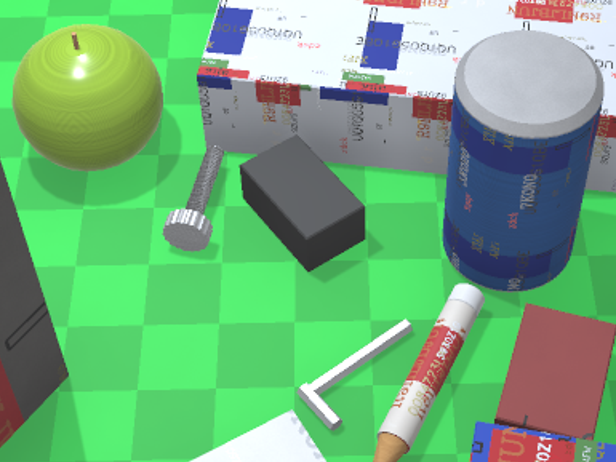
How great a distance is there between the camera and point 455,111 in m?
0.596

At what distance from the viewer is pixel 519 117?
0.571m

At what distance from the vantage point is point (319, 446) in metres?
0.614

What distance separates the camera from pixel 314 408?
2.037ft

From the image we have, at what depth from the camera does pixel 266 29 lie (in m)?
0.702

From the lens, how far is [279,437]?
0.607m

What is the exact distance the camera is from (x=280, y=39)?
2.288ft

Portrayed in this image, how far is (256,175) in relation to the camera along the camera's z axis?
0.679 meters

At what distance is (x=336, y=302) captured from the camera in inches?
26.10
